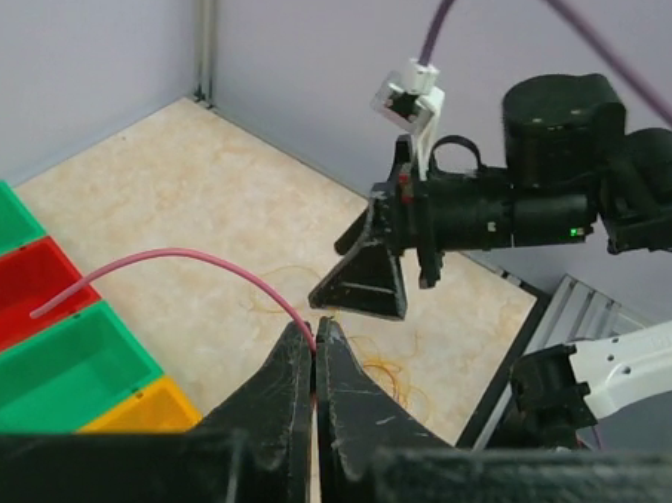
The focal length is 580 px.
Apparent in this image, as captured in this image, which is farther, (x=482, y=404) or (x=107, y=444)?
(x=482, y=404)

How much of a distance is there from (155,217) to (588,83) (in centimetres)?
63.7

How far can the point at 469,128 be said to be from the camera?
85.7cm

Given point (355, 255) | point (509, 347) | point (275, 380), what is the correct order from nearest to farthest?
point (275, 380) < point (355, 255) < point (509, 347)

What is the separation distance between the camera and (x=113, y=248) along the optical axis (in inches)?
30.91

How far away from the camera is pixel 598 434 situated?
2.378 feet

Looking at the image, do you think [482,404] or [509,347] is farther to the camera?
[509,347]

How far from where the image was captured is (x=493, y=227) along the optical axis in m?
0.410

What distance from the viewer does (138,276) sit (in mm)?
761

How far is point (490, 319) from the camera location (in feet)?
2.710

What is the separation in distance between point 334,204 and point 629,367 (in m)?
0.505

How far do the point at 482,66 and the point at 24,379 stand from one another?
26.97 inches

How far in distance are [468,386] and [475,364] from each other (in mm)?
39

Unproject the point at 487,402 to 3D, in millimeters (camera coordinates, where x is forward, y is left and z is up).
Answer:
(732, -189, -190)

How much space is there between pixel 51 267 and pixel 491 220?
0.529m

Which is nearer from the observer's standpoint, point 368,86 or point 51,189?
point 51,189

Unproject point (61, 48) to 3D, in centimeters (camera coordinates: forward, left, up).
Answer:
(79.8, 38.6, 28.6)

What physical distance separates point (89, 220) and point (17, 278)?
0.544 feet

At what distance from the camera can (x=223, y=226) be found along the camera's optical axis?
2.803ft

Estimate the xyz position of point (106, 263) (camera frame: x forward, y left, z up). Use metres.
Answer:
(0.767, 0.310, -0.016)

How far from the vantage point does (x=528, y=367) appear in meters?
0.607

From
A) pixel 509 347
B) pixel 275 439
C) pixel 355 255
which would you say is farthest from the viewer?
pixel 509 347

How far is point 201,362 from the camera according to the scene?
0.692 metres
